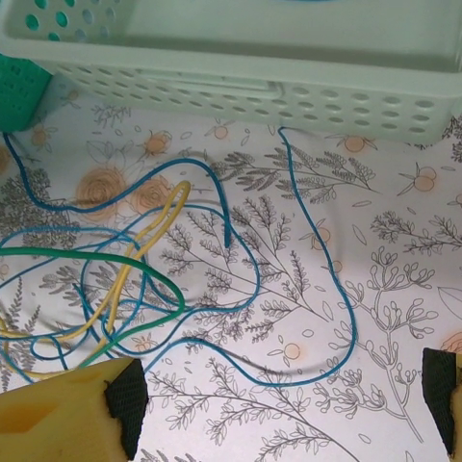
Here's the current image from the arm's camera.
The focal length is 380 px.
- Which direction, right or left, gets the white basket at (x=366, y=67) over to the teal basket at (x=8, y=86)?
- Left.
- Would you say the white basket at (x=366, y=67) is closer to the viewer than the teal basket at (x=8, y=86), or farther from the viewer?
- Closer.
